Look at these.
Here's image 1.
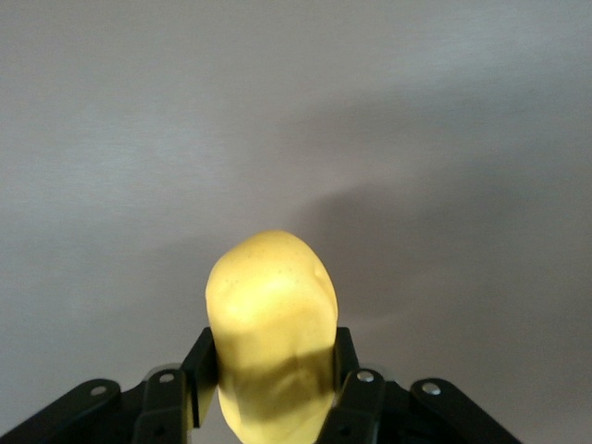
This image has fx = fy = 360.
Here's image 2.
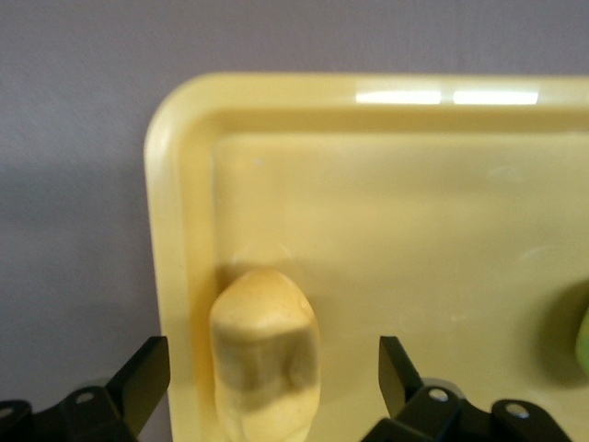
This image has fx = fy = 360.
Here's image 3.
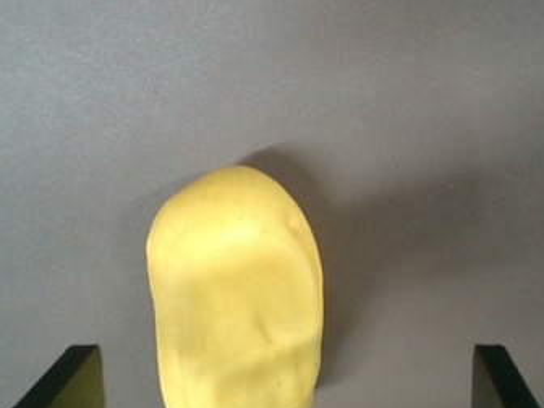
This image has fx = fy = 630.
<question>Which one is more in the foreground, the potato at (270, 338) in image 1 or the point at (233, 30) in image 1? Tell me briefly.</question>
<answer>The potato at (270, 338) in image 1, it seems.</answer>
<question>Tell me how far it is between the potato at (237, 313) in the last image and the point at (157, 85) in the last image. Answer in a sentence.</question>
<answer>I'd say 0.082 m.</answer>
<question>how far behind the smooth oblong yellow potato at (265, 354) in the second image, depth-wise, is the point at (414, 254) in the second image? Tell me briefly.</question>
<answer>Looks like 0.037 m.</answer>
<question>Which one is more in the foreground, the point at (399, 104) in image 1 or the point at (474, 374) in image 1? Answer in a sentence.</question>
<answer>Pretty sure it's the point at (399, 104) in image 1.</answer>
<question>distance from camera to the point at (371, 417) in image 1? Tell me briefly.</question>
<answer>About 0.089 m.</answer>
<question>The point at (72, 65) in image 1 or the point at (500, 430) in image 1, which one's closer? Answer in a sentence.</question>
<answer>That would be the point at (500, 430) in image 1.</answer>
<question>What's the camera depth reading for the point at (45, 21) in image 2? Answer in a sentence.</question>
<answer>Its depth is about 0.169 m.</answer>
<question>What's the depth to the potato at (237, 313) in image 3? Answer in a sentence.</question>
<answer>It's roughly 0.181 m from the lens.</answer>
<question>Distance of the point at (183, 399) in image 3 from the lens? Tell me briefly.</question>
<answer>0.190 m from the camera.</answer>
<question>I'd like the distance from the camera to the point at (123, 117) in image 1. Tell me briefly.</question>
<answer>0.222 m, roughly.</answer>
